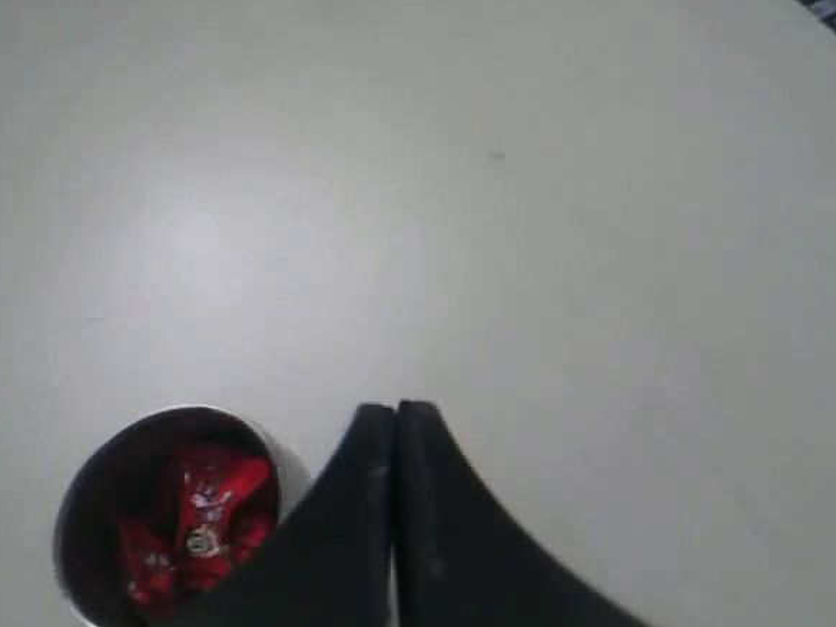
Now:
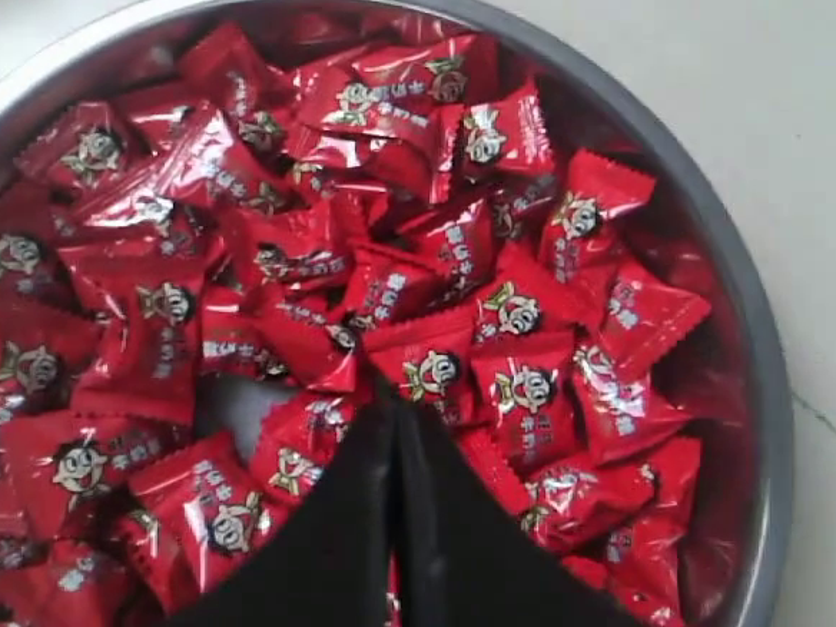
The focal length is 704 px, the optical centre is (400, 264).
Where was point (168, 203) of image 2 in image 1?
out of view
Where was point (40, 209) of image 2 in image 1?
out of view
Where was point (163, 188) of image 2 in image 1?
out of view
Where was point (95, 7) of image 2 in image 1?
out of view
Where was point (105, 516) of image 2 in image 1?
out of view
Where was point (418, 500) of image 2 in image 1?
on the gripper
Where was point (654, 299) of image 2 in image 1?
out of view
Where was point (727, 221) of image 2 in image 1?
out of view
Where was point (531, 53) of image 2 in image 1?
out of view
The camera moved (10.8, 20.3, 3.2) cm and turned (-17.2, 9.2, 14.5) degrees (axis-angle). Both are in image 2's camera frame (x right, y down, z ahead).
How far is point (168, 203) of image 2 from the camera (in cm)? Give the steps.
In image 1: out of view, so can't triangulate
Estimated depth ≈ 20.0 cm
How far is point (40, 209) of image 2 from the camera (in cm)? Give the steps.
In image 1: out of view, so can't triangulate
Estimated depth ≈ 19.4 cm
